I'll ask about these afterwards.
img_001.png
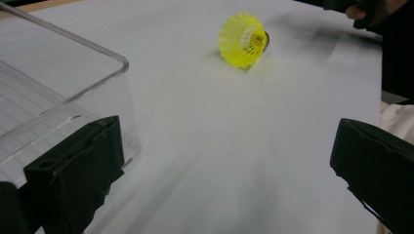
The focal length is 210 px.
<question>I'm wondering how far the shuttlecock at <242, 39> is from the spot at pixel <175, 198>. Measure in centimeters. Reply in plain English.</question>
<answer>Straight-line distance, the spot at pixel <175, 198> to the shuttlecock at <242, 39>: 21.9 cm.</answer>
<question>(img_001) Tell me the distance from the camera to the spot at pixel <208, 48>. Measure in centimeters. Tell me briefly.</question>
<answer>The spot at pixel <208, 48> sits 30.8 cm from the camera.</answer>
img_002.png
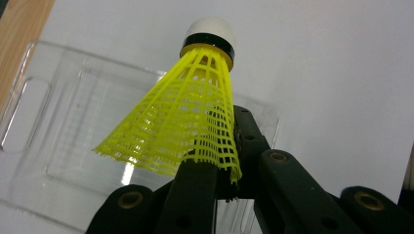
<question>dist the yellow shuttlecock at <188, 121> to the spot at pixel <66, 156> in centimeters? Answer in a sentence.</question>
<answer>Measured point to point, the yellow shuttlecock at <188, 121> and the spot at pixel <66, 156> are 26.7 cm apart.</answer>
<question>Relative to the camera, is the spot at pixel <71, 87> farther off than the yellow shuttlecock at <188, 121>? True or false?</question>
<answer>true</answer>
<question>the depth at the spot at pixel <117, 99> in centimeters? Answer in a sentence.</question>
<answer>The camera is separated from the spot at pixel <117, 99> by 27.6 cm.</answer>
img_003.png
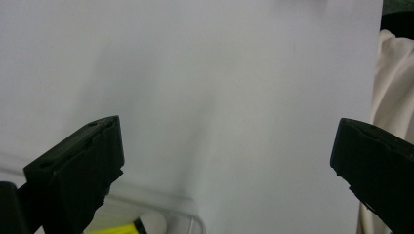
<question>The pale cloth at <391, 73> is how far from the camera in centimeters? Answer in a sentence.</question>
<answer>In this image, the depth of the pale cloth at <391, 73> is roughly 28.5 cm.</answer>
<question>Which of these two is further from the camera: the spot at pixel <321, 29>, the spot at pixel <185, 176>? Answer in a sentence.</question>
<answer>Between the spot at pixel <185, 176> and the spot at pixel <321, 29>, the one that lies farther from the camera is the spot at pixel <321, 29>.</answer>
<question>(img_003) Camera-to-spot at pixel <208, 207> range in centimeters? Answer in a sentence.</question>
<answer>The picture puts the spot at pixel <208, 207> at a depth of 21.2 cm.</answer>
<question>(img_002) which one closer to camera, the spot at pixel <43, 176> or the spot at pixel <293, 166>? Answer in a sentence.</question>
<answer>In the comparison between the spot at pixel <43, 176> and the spot at pixel <293, 166>, the closer to the camera is the spot at pixel <293, 166>.</answer>
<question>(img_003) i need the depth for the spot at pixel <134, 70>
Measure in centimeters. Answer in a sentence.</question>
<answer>In camera coordinates, the spot at pixel <134, 70> has a depth of 23.3 cm.</answer>
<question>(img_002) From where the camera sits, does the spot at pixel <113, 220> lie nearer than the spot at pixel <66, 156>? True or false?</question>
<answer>true</answer>
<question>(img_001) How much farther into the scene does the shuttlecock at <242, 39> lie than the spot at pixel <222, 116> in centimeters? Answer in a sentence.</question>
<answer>Along the optical axis, the shuttlecock at <242, 39> is offset behind the spot at pixel <222, 116> by 7.0 cm.</answer>
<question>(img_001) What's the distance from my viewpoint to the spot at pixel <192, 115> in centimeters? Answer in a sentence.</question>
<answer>The spot at pixel <192, 115> has a depth from the camera of 20.6 cm.</answer>
